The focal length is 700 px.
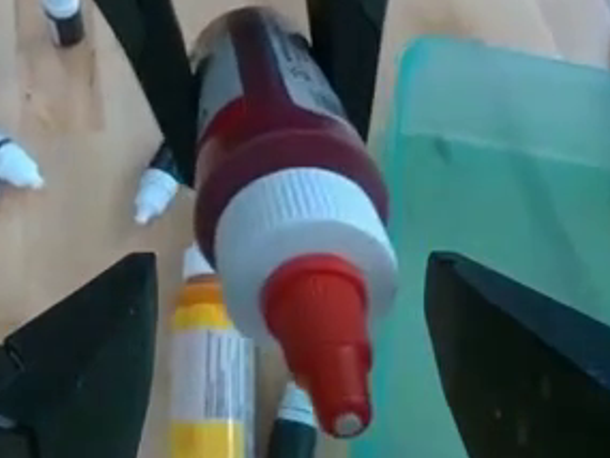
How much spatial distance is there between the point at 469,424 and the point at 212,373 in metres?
0.185

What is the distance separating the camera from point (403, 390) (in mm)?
320

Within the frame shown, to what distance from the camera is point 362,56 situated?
15.0 centimetres

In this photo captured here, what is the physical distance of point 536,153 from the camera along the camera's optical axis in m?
0.380

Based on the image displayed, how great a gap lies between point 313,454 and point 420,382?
0.202 ft

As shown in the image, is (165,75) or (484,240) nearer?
(165,75)

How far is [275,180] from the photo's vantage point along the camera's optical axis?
10.7 centimetres

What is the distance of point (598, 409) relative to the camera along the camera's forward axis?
7.3 cm

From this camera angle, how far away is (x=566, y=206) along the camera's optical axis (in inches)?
14.60

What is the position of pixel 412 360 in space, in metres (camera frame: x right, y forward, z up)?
(0.047, 0.326, -0.059)

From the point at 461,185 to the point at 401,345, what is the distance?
0.092 metres

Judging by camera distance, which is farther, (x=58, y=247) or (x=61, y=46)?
(x=61, y=46)

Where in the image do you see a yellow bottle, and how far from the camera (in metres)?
[197, 379], 0.275 metres

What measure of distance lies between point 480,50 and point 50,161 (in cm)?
21.2

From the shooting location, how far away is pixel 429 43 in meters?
0.315

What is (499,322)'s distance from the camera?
0.301 feet

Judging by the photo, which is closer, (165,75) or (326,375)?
(326,375)

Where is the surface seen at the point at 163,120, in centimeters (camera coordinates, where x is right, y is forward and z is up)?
(-3.1, 14.9, 2.4)
